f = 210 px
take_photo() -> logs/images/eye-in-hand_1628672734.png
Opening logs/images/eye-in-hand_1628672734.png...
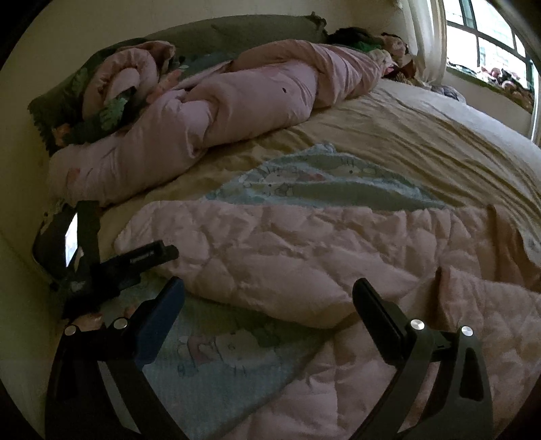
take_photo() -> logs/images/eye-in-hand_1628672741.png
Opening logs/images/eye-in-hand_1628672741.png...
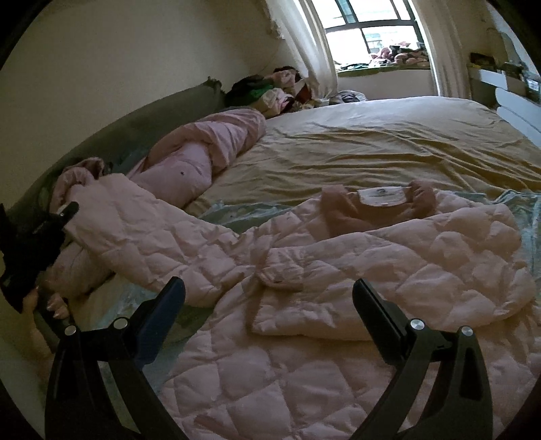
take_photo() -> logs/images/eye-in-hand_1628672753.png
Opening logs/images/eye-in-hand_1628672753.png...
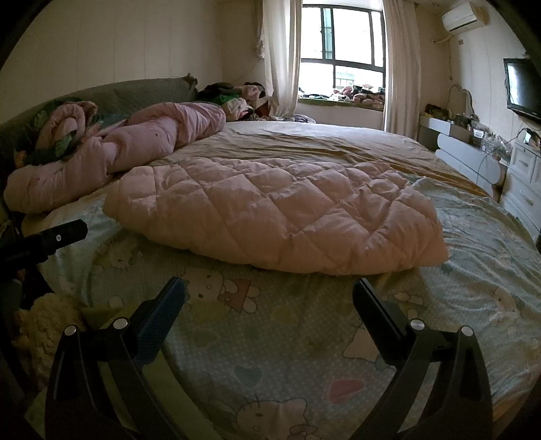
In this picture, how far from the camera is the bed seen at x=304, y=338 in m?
0.199
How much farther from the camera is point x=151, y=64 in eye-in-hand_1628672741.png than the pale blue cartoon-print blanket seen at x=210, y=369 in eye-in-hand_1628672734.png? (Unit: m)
1.059
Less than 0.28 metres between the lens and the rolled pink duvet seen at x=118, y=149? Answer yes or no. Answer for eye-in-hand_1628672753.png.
no
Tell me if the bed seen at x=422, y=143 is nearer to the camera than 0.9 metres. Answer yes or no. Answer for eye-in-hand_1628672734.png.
yes
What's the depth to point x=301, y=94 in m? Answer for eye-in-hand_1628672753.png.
2.599
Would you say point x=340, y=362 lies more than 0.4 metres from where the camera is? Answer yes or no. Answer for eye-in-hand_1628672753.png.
no
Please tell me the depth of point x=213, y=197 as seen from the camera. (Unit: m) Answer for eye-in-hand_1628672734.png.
0.402
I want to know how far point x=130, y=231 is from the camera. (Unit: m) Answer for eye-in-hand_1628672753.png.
0.367
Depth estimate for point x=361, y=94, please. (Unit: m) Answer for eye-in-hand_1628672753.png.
2.194
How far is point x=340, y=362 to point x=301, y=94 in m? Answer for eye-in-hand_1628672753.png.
3.185
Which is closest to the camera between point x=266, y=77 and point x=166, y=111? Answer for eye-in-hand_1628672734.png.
point x=166, y=111
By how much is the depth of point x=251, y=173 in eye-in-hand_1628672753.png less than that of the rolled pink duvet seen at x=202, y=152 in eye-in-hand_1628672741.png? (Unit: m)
0.459
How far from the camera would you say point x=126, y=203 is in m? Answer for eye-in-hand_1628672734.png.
0.459
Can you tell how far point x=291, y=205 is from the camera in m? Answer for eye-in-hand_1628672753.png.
0.277
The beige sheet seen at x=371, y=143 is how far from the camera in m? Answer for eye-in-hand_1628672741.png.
0.615
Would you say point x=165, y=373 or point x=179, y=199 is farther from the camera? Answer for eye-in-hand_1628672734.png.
point x=179, y=199
